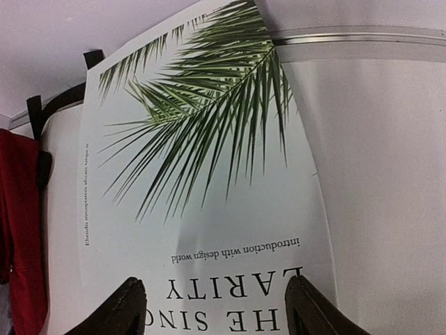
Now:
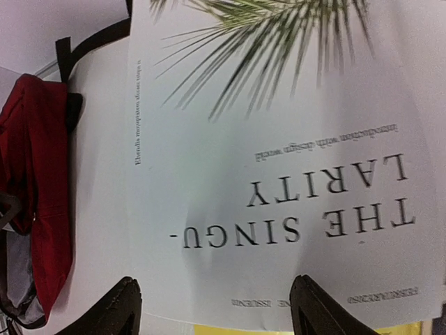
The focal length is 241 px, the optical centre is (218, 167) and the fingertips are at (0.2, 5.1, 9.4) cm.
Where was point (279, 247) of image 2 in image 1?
[193, 332]
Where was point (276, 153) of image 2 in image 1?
[188, 258]
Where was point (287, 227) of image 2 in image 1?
[197, 319]
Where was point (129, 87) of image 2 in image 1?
[80, 170]
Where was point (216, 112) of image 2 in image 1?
[141, 213]
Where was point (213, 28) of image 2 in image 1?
[144, 122]
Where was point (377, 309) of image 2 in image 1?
out of view
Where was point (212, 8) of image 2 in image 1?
[145, 98]
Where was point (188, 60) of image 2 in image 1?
[123, 153]
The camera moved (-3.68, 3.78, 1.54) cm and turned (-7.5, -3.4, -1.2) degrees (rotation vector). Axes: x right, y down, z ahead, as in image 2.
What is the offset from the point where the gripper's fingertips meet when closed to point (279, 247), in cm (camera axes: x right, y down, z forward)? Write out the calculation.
In image 1: (193, 332)
Lens distortion: too large to triangulate
Estimated depth ≈ 10.3 cm
Right of the camera ≈ 2.8 cm
Down from the camera ≈ 3.6 cm
From the fingertips = (right, down, depth) − fingertips = (2.8, 3.6, 10.3) − (0.2, 5.1, 9.4) = (2.6, -1.5, 0.9) cm
Between the fingers? maybe
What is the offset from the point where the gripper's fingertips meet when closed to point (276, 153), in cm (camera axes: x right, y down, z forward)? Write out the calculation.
In image 1: (188, 258)
Lens distortion: small
Without the rotation = (188, 258) rotated by (7.5, 3.4, 1.2) degrees = (202, 223)
Shift in x = 202 − 276 = -74 px
Pixels from centre = 202 − 218 = -16 px
Depth = (focal length × move right − pixels from centre × move ahead) ÷ shift = (241 × (-3.68) − (-16) × 1.54) ÷ (-74) = (-886.88 − (-24.64)) ÷ (-74) = -862.24 ÷ (-74) = 11.7 cm
Right of the camera = (x − centre x) × depth ÷ focal length = (276 − 218) × 11.7 ÷ 241 = 2.8 cm
Down from the camera = (y − centre y) × depth ÷ focal length = (153 − 167) × 11.7 ÷ 241 = -0.7 cm
From the fingertips = (right, down, depth) − fingertips = (2.8, -0.7, 11.7) − (0.2, 5.1, 9.4) = (2.6, -5.8, 2.3) cm
Between the fingers? no
